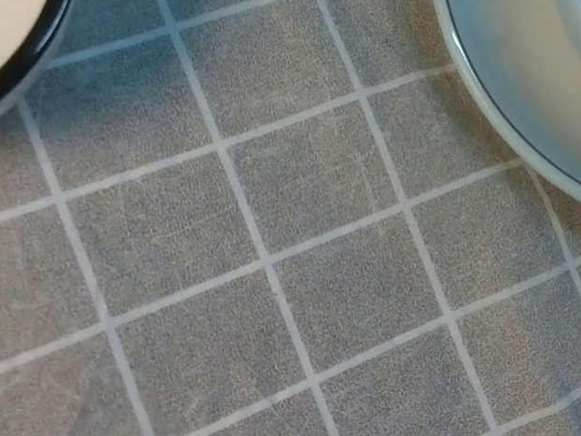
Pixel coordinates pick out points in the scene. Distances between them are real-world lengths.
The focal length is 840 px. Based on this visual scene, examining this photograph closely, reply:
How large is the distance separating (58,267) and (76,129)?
1.60 inches

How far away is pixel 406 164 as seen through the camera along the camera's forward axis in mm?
273

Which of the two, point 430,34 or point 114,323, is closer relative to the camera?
point 114,323

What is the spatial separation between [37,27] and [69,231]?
0.066 m

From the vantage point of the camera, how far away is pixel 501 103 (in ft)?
0.869

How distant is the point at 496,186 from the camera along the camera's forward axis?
27.7cm

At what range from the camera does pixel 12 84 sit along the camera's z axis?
0.206 m

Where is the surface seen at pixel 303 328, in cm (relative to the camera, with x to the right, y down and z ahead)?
(0.4, 3.4, 26.1)

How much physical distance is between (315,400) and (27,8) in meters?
0.135

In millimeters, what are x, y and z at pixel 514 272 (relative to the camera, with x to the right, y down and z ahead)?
(74, 18, 274)

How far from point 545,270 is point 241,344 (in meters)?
0.103

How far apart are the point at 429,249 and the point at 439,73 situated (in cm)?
6.1

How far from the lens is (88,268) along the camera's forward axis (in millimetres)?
253

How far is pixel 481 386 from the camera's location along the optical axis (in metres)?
0.267

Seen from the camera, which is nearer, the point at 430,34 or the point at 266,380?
the point at 266,380

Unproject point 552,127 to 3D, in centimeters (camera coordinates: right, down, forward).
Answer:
(8.7, -3.0, 27.2)

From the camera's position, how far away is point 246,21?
272mm

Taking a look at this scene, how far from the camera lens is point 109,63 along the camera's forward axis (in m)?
0.263

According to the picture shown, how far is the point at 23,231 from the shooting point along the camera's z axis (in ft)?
0.825
